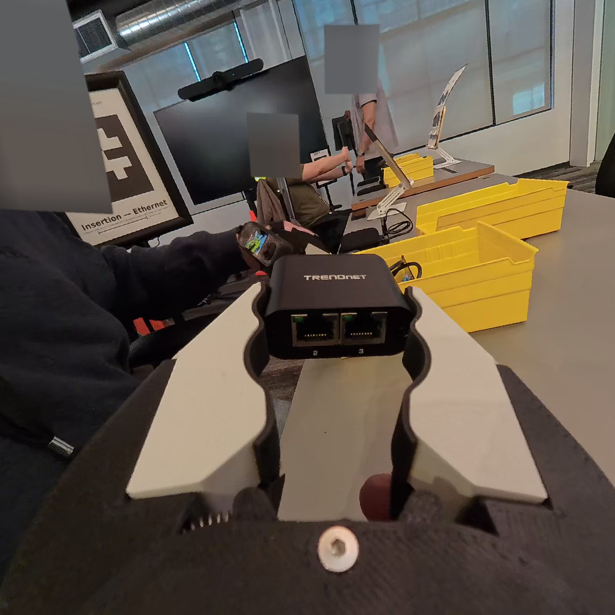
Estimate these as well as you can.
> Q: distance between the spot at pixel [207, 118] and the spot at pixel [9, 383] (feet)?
13.0 ft
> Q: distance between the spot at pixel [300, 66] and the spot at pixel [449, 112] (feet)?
7.6 ft
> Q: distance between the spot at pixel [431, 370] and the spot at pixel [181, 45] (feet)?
19.1 ft
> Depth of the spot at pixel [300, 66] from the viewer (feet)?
10.8 ft
